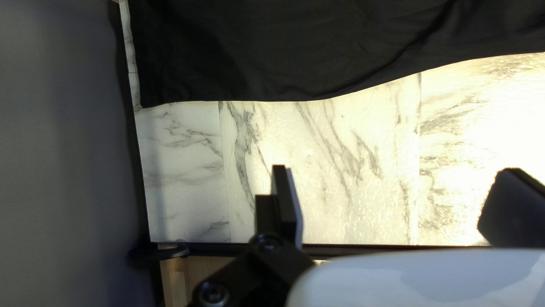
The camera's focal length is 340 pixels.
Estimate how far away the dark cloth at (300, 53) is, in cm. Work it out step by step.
Real size: about 55.6 cm
Edges: (136, 53), (512, 53)
Apparent size = 512 - 136 = 376 px
Depth = focal length * real size / apparent size = 340 * 55.6 / 376 = 50.3 cm
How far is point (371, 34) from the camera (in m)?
0.497
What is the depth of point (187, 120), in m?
0.587
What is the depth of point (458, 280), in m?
0.071
